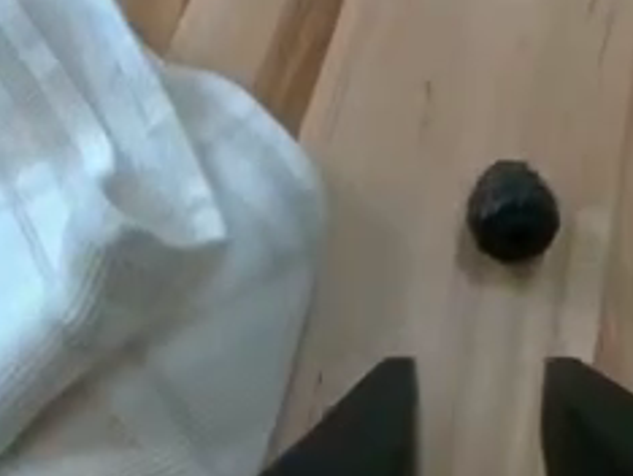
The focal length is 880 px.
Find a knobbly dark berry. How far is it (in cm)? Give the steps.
Position in the image: (512, 212)
Endpoints: (512, 160), (512, 263)
Size in the image = 263 - 160 = 103 px
Real size ≈ 2.7 cm
Distance = focal length × real size / size in the image = 880 × 2.7 / 103 = 23.1 cm
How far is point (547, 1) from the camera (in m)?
0.272
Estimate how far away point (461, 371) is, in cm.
21.7
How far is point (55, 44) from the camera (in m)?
0.216
